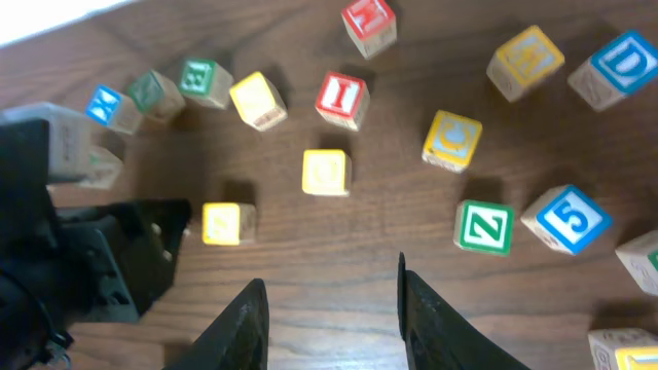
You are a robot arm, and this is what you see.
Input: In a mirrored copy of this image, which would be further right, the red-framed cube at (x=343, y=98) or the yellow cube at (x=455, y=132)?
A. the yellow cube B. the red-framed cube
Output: B
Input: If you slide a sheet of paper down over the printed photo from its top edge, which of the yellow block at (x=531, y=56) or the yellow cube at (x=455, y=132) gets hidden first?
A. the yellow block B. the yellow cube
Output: A
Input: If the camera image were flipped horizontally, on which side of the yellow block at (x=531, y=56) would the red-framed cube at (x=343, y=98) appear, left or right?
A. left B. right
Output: B
